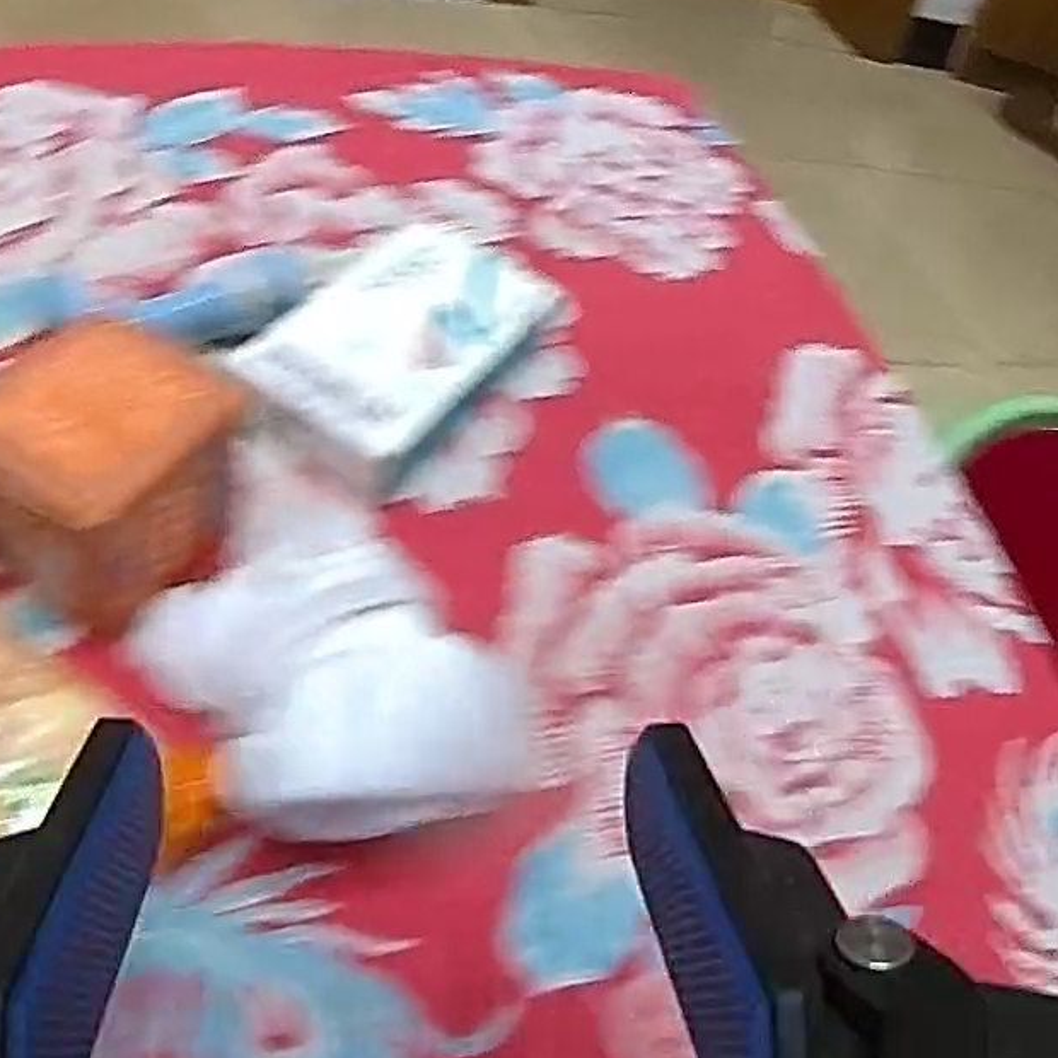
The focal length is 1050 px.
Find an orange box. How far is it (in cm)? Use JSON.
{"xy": [99, 434], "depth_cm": 20.2}
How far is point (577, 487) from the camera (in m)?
0.28
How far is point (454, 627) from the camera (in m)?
0.24
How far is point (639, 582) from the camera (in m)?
0.26
